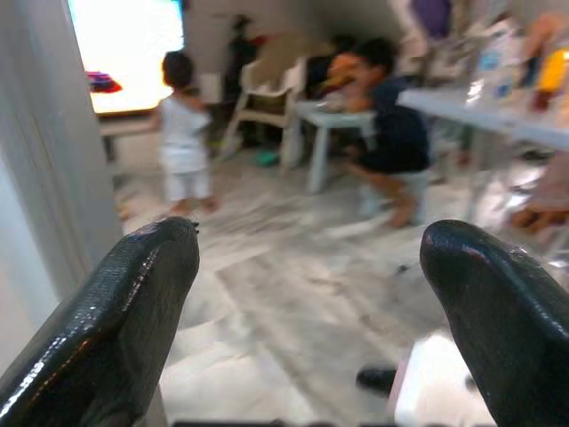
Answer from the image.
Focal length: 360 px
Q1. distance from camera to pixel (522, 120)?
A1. 38.3 inches

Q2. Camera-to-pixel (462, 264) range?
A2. 3.2 inches

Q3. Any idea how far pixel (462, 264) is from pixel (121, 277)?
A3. 2.8 inches

